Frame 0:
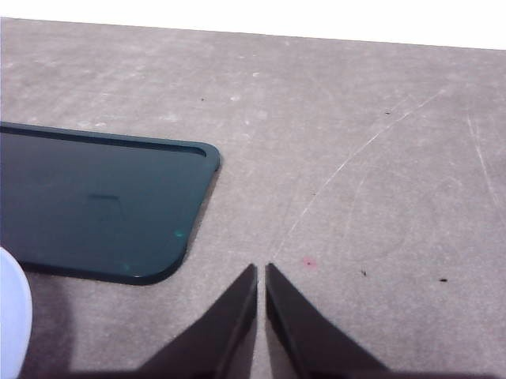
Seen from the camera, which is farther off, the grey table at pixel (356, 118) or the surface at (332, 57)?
the surface at (332, 57)
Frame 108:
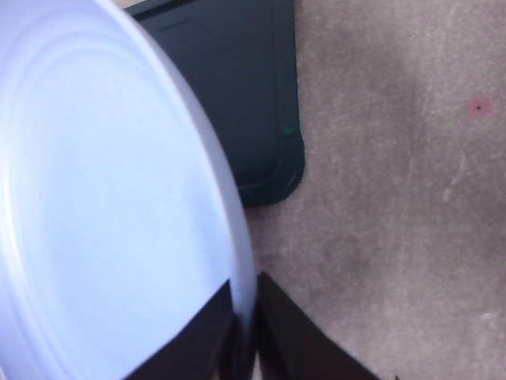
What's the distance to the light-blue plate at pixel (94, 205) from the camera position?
7.0 in
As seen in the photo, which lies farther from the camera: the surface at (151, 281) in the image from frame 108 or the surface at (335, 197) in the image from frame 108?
the surface at (335, 197) in the image from frame 108
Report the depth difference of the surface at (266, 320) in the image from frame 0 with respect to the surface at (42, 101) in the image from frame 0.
-12.3 in
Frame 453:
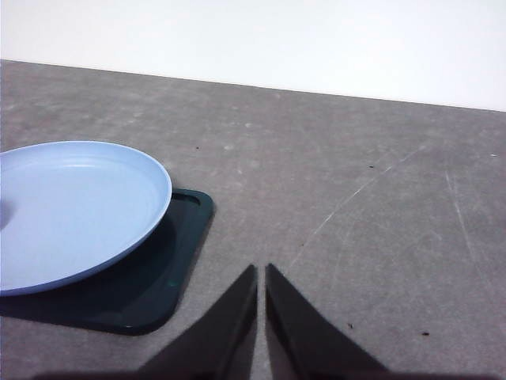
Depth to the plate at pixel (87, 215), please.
12.5 in
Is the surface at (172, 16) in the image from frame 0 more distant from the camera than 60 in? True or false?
false
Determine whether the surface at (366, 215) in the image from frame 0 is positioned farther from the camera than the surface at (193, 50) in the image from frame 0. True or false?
false
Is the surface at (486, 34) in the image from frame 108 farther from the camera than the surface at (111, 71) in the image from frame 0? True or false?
false
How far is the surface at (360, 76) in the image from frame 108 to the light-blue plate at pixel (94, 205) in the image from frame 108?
6.0 in
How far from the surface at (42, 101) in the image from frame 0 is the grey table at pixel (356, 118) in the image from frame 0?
14.4 in
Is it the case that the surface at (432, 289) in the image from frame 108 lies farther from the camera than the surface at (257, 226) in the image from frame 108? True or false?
false
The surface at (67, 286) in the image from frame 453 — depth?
10.0 in
